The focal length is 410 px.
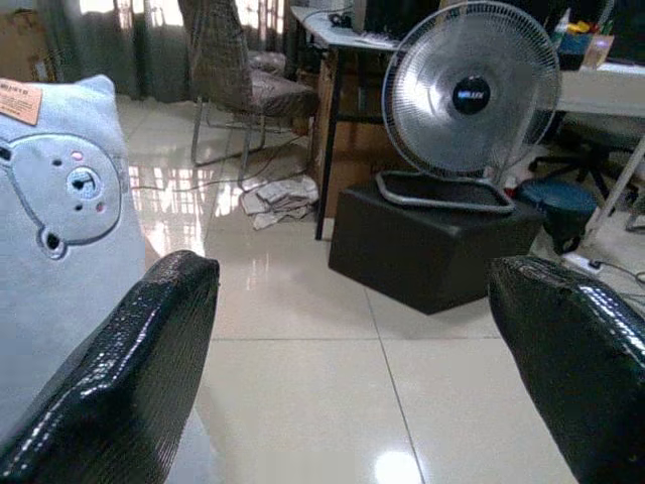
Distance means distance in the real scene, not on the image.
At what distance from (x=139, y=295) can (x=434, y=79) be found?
1.116 m

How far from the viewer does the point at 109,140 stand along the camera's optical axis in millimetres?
311

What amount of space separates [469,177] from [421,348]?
54.7 centimetres

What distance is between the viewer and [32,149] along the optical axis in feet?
0.852

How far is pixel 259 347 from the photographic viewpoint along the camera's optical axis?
103.1 cm

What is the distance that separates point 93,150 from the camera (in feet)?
0.967

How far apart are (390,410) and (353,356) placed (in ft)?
0.531

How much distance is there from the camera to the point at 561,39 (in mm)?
1244

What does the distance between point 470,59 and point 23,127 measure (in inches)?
40.37

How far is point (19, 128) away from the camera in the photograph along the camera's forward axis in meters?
0.259

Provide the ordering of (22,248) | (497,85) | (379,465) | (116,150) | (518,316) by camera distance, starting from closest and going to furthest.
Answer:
(518,316) < (22,248) < (116,150) < (379,465) < (497,85)

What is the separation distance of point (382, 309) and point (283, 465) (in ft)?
1.677

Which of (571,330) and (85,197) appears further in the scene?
(85,197)

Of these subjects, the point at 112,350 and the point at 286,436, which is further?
the point at 286,436

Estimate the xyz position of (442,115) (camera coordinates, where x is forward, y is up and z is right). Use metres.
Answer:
(1.073, 0.327, 0.315)

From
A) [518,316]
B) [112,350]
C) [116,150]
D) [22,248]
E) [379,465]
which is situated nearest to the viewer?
[112,350]

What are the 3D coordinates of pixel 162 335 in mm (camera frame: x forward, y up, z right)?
(67, -15, -26)

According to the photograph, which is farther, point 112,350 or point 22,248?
point 22,248

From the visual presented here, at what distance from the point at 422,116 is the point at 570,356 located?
1.089 m

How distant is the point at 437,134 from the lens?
3.570 ft

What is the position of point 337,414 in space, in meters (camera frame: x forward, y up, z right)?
(0.913, -0.388, 0.032)

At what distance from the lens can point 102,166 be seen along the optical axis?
11.73 inches

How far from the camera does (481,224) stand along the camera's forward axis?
107.8 cm
